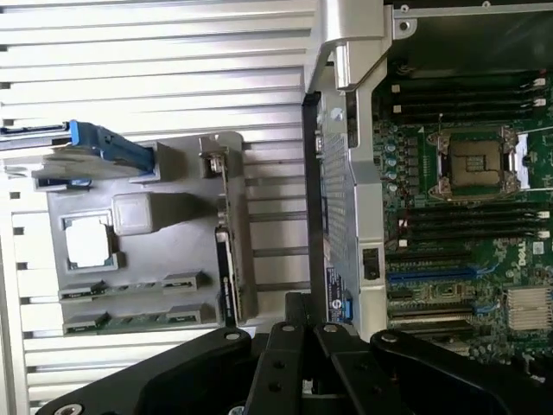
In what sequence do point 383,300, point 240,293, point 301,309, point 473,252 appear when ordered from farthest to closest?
point 473,252, point 240,293, point 383,300, point 301,309

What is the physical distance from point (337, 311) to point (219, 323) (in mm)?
132

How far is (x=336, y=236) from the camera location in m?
0.29

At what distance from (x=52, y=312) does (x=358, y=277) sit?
359mm

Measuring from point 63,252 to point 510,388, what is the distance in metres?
0.41

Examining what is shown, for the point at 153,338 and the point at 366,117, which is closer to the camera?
the point at 366,117

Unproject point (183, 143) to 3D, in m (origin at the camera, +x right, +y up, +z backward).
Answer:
(-0.100, 0.073, -0.369)

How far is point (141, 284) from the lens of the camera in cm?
37.4

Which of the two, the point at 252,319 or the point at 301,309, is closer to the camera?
the point at 301,309

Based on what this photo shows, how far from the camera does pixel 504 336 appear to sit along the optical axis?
1.213 feet

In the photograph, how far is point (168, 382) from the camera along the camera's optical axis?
85 mm

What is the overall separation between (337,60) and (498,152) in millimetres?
244

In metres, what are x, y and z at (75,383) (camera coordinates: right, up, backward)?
(-0.231, -0.199, -0.388)

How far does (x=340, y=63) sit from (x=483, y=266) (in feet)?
0.93

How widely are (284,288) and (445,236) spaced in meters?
0.18

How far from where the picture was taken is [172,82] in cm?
37.8

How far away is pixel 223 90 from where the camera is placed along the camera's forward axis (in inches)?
14.88

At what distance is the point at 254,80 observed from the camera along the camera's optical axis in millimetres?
377

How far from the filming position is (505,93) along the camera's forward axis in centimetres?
35.5

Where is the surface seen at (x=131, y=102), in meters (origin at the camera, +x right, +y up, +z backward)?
(-0.162, 0.122, -0.379)

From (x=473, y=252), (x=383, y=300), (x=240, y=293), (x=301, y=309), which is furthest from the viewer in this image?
(x=473, y=252)

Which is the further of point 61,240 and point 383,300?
point 61,240

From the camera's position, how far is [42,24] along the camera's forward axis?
0.38m
